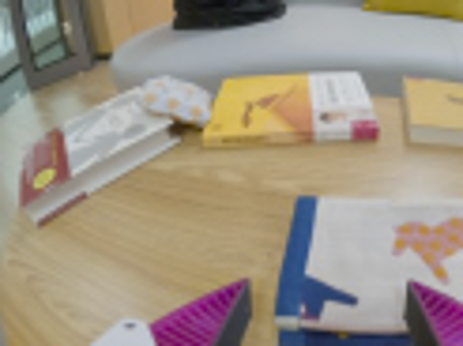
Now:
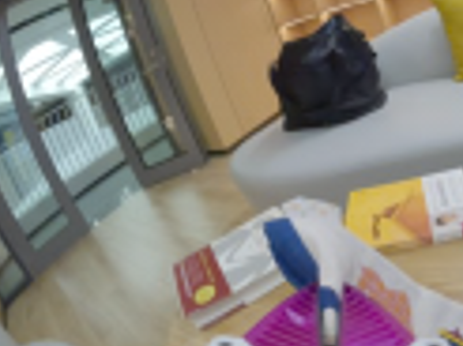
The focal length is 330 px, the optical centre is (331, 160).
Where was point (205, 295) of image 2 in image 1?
[43, 179]
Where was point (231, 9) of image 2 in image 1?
out of view
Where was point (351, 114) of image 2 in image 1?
[245, 19]
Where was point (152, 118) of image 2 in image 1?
[52, 21]
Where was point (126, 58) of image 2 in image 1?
out of view
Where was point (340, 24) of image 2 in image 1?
out of view
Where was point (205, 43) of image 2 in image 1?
out of view
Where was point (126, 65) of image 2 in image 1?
out of view
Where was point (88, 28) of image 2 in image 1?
out of view
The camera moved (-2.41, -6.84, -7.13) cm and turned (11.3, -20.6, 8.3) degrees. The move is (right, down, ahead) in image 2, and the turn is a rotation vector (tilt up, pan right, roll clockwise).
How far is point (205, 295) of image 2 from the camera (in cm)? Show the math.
In image 1: (43, 179)
Lens distortion: too large to triangulate
Depth by eye ≈ 40.5 cm
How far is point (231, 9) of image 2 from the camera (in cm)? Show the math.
In image 1: out of view, so can't triangulate
Depth by eye ≈ 247.7 cm
